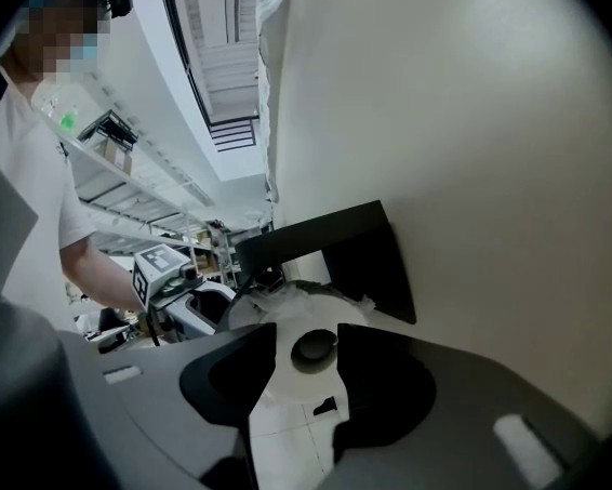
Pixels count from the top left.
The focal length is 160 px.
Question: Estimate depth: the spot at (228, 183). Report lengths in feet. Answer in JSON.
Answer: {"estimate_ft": 8.7}

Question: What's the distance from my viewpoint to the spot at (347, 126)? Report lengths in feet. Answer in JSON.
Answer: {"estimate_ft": 0.4}

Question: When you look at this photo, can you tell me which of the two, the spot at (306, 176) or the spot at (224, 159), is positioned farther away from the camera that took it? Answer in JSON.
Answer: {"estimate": "spot at (224, 159)"}

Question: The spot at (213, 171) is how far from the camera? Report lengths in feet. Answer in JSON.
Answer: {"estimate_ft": 7.3}

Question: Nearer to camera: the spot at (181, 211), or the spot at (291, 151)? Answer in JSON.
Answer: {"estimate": "spot at (291, 151)"}

